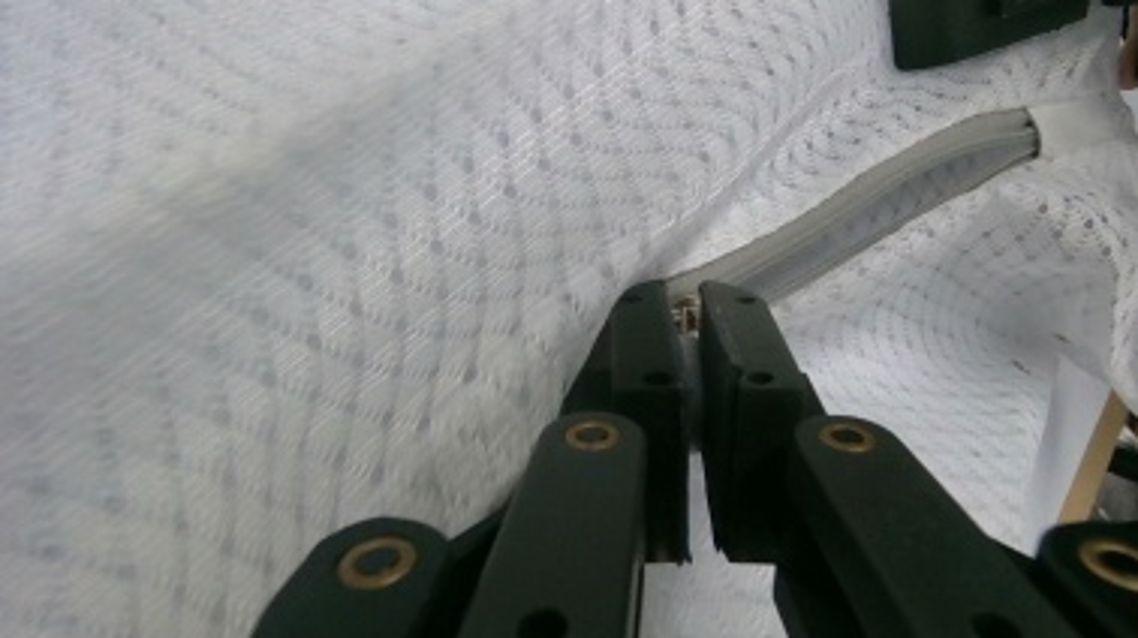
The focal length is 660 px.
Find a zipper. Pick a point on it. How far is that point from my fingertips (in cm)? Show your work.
Where the fingertips would meet: at (696, 367), depth: about 11.2 cm
Zipper: at (985, 145), depth: about 14.3 cm
Ahead = object depth - fingertip depth = 14.3 - 11.2 = 3.1 cm
Right of the fingertips: about 6.7 cm
Down from the fingertips: about -4.8 cm
Total distance = sqrt(ahead^2 + right^2 + down^2) = sqrt(3.1^2 + 6.7^2 + (-4.8)^2) = 8.8 cm
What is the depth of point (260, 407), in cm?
8.9
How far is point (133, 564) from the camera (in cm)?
7.8
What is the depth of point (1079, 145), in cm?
14.5
